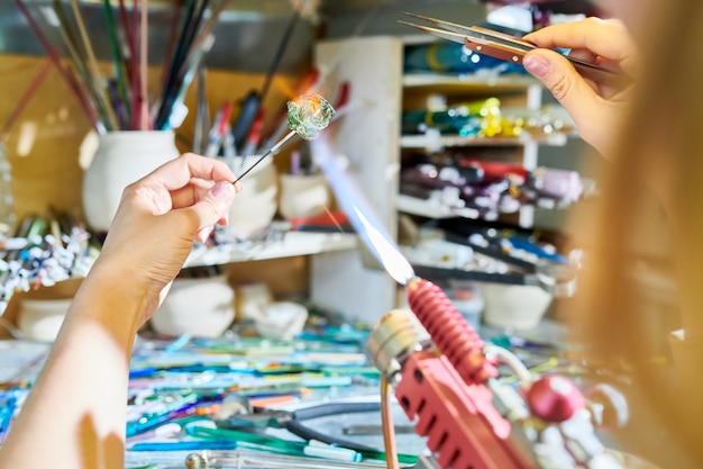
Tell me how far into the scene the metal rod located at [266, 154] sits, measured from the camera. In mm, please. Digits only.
687
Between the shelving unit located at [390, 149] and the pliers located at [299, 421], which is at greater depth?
shelving unit
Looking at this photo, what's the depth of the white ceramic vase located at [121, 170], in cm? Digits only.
93.3
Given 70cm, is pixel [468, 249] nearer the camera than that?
no
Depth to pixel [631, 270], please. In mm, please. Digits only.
484
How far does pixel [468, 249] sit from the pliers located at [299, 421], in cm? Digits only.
33.4
